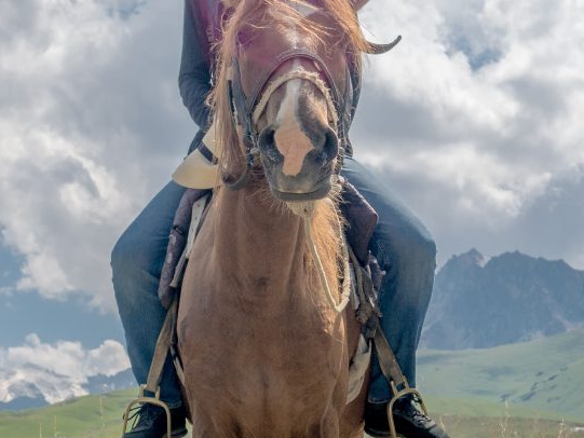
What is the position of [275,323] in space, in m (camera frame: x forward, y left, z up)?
(4.11, 0.08, -0.50)

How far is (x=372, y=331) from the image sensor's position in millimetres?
5215

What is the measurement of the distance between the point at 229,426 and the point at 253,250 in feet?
3.08

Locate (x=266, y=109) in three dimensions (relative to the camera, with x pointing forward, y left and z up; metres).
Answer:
(3.49, 0.11, 0.45)

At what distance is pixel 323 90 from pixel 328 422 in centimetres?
180

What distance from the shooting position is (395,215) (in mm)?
5626

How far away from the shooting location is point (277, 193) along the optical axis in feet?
10.9

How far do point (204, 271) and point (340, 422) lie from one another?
47.8 inches

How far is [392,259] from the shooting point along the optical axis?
18.1 ft

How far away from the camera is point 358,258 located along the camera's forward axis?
17.5ft

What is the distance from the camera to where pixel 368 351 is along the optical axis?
5180 millimetres

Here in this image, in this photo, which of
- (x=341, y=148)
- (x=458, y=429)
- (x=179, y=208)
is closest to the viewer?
(x=341, y=148)

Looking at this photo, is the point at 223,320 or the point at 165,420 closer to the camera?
the point at 223,320

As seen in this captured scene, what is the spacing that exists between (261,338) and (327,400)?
0.51 metres

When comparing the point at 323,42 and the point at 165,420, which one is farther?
the point at 165,420

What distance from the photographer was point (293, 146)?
3277 mm

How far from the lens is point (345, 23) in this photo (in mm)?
3851

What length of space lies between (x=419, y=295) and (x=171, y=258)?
1.66 m

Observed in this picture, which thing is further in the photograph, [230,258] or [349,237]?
[349,237]

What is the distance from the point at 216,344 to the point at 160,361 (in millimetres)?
892

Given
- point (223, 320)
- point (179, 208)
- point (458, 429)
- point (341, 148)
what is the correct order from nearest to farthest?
point (341, 148) → point (223, 320) → point (179, 208) → point (458, 429)

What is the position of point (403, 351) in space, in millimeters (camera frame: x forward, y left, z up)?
(5609, -717, -856)

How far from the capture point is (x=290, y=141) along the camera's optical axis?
3281mm
